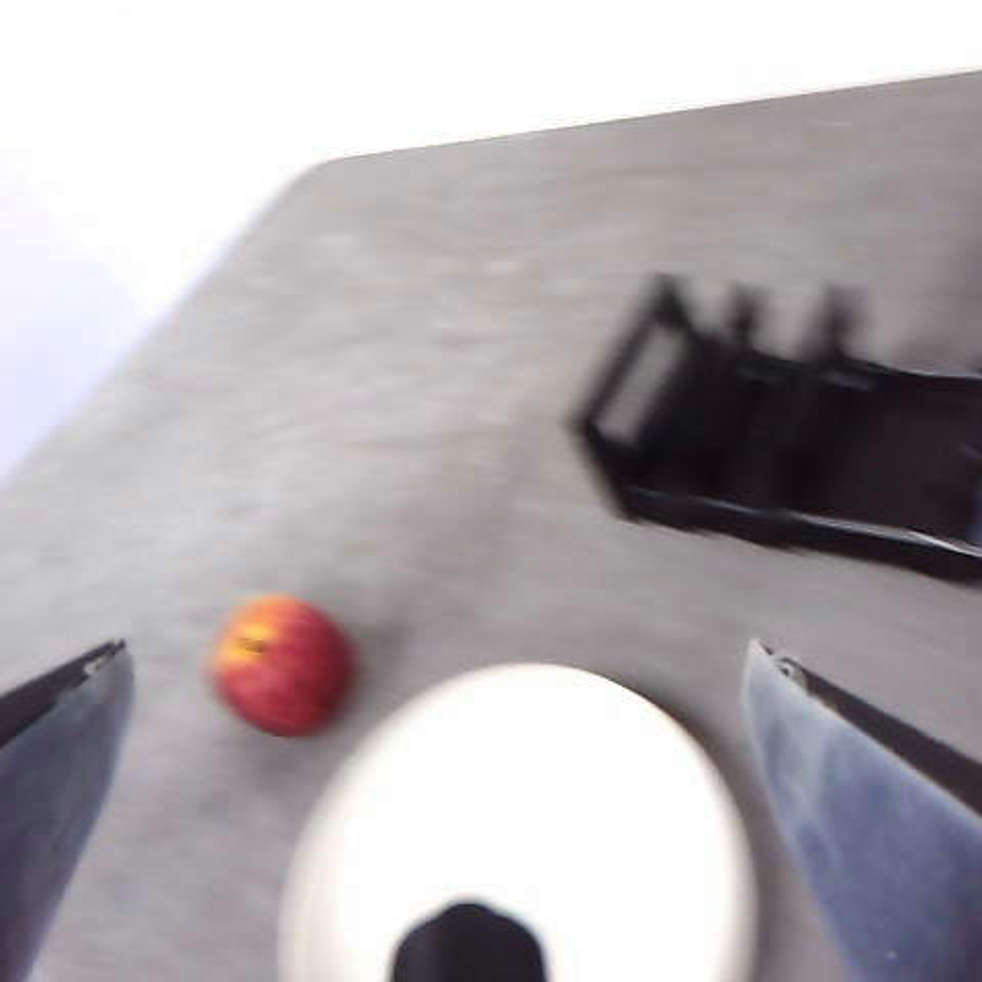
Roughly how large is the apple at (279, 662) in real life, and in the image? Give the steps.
Physical span ≈ 7.2 cm
Edges: (228, 628), (338, 702)
Apparent span = sqrt((338 - 228)^2 + (702 - 628)^2) = 133 px
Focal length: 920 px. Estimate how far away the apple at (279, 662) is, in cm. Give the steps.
Depth = focal length * physical span / apparent span = 920 * 7.2 / 133 = 49.8 cm
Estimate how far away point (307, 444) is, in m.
0.707
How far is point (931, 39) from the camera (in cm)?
64.0
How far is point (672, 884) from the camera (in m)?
0.369
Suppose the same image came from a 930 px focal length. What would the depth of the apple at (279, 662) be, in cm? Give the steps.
Depth = focal length * physical span / apparent span = 930 * 7.2 / 133 = 50.3 cm
